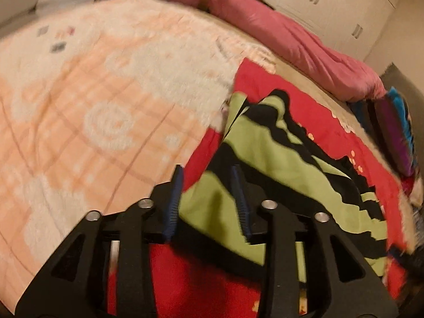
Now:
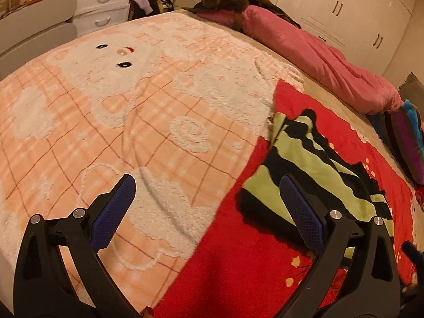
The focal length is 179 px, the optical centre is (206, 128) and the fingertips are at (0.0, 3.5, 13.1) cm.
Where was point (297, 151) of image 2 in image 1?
[262, 146]
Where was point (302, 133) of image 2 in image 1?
[271, 121]
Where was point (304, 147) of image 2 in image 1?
[275, 141]
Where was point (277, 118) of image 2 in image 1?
[234, 99]
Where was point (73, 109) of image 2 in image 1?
out of view
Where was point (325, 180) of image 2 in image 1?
[307, 187]
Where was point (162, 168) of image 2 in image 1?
[65, 173]
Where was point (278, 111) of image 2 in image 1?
[236, 90]
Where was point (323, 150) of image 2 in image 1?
[301, 143]
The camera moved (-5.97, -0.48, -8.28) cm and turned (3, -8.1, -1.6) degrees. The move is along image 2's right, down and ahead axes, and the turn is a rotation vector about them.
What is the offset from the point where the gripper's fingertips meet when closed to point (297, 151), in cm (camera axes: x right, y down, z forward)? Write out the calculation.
Match in image 1: (262, 146)
Lens distortion: too large to triangulate
Estimated depth ≈ 24.1 cm
Right of the camera ≈ 13.5 cm
Down from the camera ≈ 3.5 cm
Offset = (right, down, depth) - fingertips = (13.5, 3.5, 24.1) - (0.0, 3.5, 13.1) = (13.5, 0.0, 11.0) cm
Between the fingers? no
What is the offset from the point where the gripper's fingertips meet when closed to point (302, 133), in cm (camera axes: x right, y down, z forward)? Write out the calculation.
Match in image 1: (271, 121)
Lens distortion: too large to triangulate
Estimated depth ≈ 26.5 cm
Right of the camera ≈ 15.9 cm
Down from the camera ≈ 0.9 cm
Offset = (right, down, depth) - fingertips = (15.9, 0.9, 26.5) - (0.0, 3.5, 13.1) = (15.9, -2.6, 13.4) cm
Between the fingers? no
